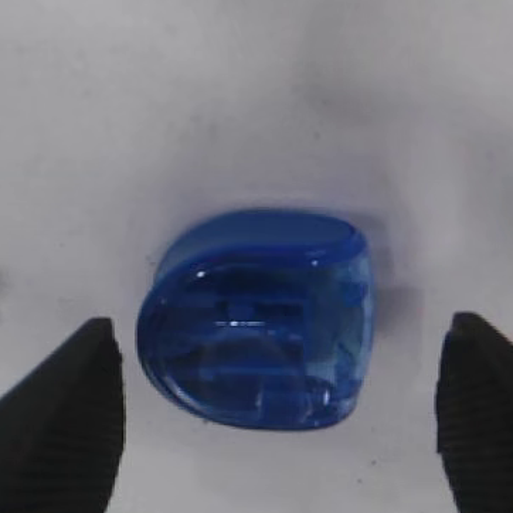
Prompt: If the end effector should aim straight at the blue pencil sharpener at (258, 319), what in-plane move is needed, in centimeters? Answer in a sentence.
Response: Pointing the fingers straight at the blue pencil sharpener at (258, 319) calls for a shift of 0.3 centimeters left and 0.5 centimeters up.

